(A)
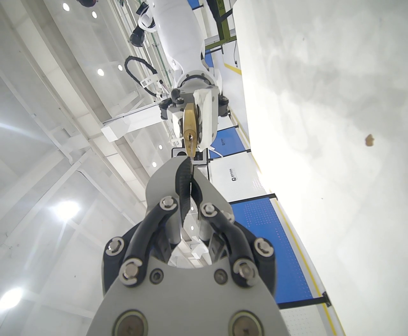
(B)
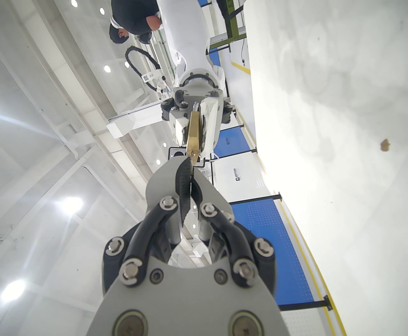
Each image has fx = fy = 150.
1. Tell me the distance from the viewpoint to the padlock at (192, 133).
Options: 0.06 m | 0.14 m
0.14 m
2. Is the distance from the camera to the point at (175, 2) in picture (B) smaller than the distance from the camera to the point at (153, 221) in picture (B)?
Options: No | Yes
No
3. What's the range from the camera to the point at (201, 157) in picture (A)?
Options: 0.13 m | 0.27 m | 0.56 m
0.27 m
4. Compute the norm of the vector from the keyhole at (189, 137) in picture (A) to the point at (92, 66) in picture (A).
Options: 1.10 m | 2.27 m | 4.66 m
4.66 m
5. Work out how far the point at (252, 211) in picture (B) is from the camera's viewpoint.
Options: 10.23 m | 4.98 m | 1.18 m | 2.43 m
2.43 m
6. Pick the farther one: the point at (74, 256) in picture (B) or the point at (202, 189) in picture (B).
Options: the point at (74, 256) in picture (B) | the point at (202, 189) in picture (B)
the point at (74, 256) in picture (B)
